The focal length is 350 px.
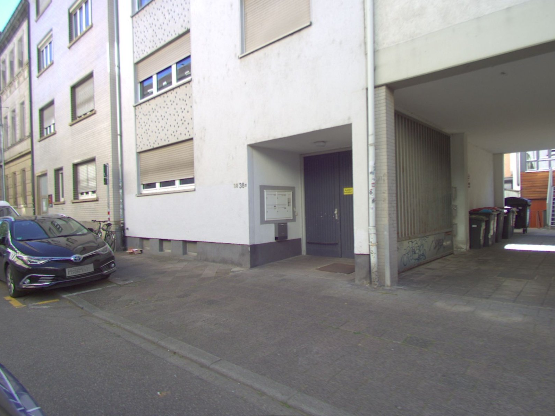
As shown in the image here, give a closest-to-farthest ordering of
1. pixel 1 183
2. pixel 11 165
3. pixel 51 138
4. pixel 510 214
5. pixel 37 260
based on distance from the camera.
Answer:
pixel 37 260 < pixel 510 214 < pixel 51 138 < pixel 11 165 < pixel 1 183

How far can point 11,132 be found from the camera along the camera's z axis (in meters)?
22.5

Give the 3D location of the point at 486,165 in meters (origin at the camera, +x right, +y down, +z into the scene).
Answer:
(7.70, -1.52, 12.66)

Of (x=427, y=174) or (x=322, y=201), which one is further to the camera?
(x=322, y=201)

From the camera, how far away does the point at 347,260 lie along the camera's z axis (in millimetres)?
8042

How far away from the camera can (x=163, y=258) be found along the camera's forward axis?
9952mm

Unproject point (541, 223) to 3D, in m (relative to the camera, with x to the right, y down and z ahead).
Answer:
(14.43, 0.84, 18.78)

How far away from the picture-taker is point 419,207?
280 inches

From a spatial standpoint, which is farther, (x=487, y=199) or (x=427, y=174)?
(x=487, y=199)

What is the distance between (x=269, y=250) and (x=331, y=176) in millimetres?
2356

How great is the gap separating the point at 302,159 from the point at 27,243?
6.22 m

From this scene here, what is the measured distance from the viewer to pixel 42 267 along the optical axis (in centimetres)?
621

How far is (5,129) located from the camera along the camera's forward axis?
79.0ft

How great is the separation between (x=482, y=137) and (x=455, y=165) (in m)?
1.84

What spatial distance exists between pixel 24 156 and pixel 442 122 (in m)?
22.0

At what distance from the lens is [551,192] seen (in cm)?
1836

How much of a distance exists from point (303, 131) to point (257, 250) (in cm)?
285

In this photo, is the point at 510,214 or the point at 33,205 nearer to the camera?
the point at 510,214

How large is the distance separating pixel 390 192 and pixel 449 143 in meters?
4.15

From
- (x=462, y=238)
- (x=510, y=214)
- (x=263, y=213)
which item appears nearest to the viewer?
(x=263, y=213)

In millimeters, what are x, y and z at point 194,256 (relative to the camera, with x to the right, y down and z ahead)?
(-2248, 1266, 9386)

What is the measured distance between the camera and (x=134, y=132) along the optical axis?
11.2m

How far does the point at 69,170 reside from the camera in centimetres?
1449
